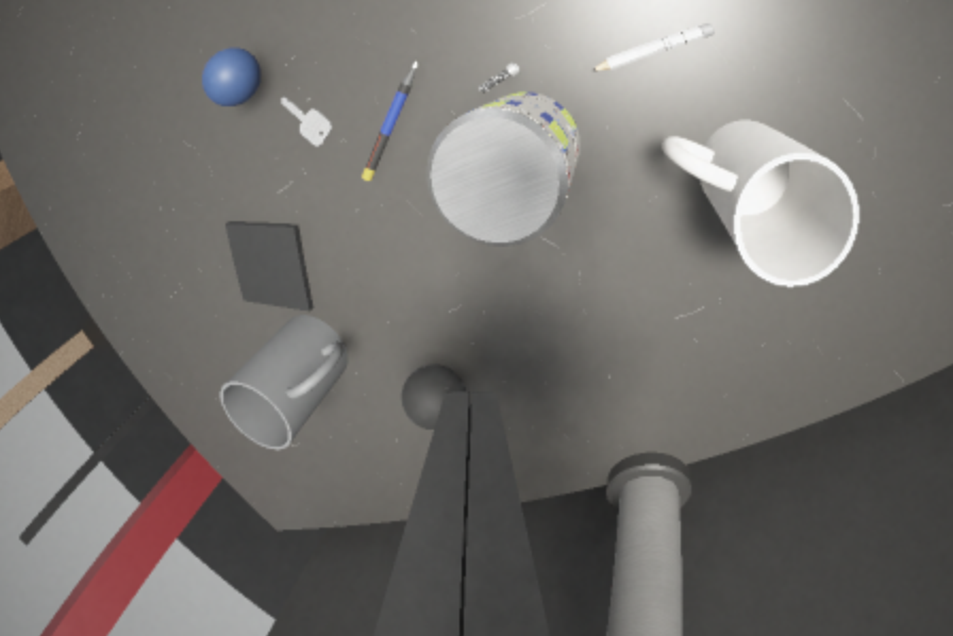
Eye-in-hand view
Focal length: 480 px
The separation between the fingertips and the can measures thirteen centimetres.
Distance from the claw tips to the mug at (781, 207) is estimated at twenty-seven centimetres.
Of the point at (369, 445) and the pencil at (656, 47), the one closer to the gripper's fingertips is the pencil at (656, 47).
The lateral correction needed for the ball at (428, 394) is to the left.
